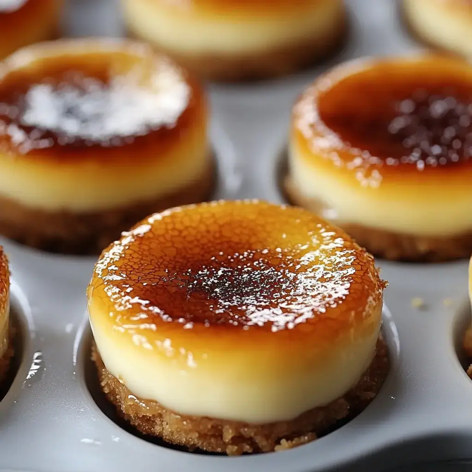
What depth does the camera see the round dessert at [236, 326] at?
26.3 centimeters.
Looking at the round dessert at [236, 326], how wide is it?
6.7 centimeters.
